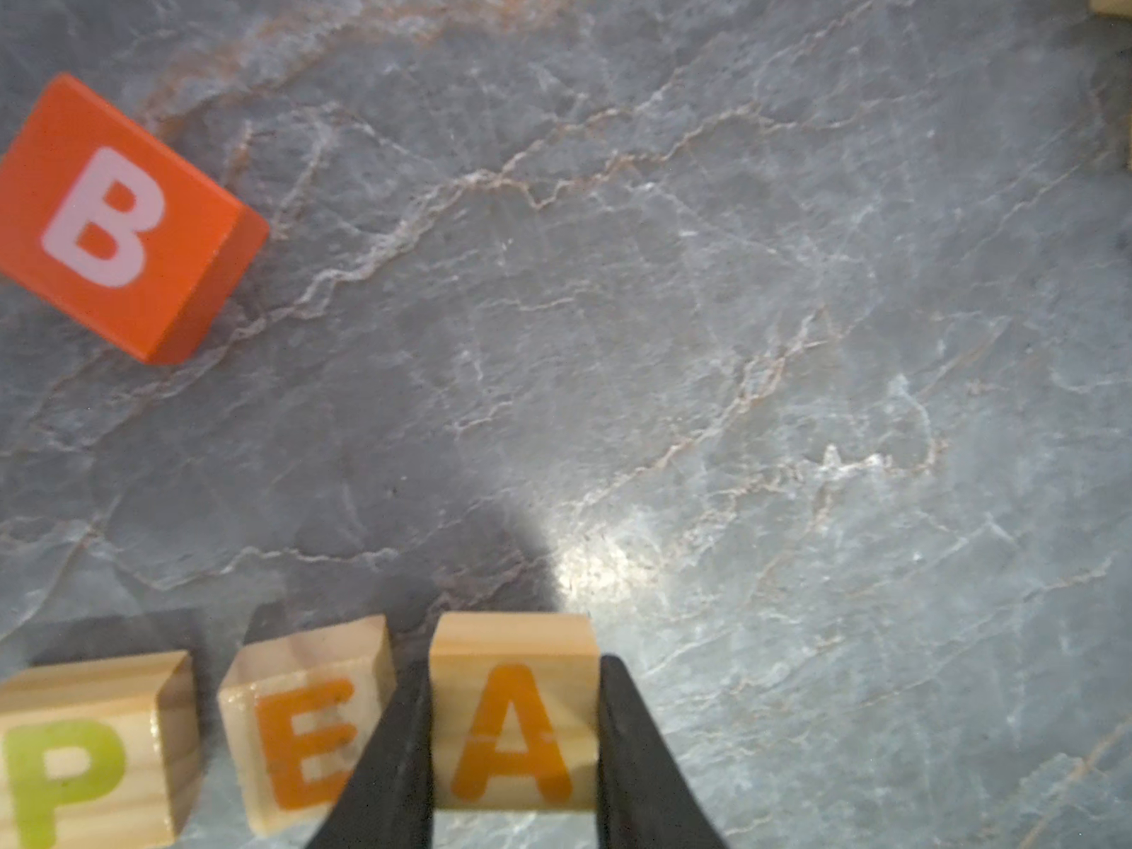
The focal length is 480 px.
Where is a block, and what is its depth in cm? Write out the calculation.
Location: (96, 219)
Edges: (62, 310), (166, 146)
Span in the image = sqrt((166 - 62)^2 + (310 - 146)^2) = 194 px
Real span ≈ 2.8 cm
Depth = focal length * real span / span in the image = 480 * 2.8 / 194 = 6.9 cm
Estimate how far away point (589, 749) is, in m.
0.082
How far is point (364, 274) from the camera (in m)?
0.094
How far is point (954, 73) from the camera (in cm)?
11.2
